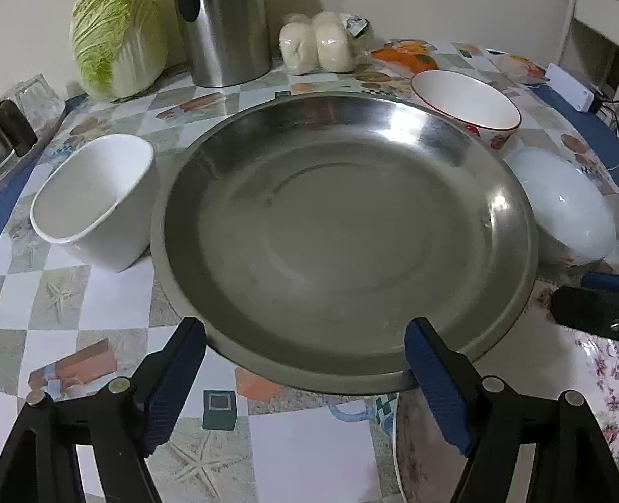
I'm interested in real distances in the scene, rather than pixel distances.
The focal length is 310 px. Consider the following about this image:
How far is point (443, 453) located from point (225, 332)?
0.461ft

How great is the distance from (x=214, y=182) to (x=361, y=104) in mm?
132

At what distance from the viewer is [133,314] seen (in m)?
0.196

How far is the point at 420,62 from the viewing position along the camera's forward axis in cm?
34.9

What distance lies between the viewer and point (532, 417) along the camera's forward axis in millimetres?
59

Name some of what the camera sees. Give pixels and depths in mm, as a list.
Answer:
- table (305, 464): 143 mm

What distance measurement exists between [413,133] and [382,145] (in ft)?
0.091

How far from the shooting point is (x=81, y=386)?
0.162 metres

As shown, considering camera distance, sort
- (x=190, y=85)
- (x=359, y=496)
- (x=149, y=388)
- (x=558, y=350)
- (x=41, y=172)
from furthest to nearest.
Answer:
(x=190, y=85) → (x=41, y=172) → (x=558, y=350) → (x=359, y=496) → (x=149, y=388)

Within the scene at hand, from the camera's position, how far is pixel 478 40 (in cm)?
47.6

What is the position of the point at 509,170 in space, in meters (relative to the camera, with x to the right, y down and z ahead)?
(0.138, -0.054, 0.178)

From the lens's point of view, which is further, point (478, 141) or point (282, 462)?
point (478, 141)

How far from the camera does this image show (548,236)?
16.0cm

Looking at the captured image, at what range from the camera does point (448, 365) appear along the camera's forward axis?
0.082 m

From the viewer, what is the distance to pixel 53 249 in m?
0.229

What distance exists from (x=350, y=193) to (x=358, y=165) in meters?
0.028

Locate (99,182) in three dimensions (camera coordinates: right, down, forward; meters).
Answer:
(-0.194, -0.062, 0.237)

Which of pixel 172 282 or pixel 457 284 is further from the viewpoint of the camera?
pixel 457 284
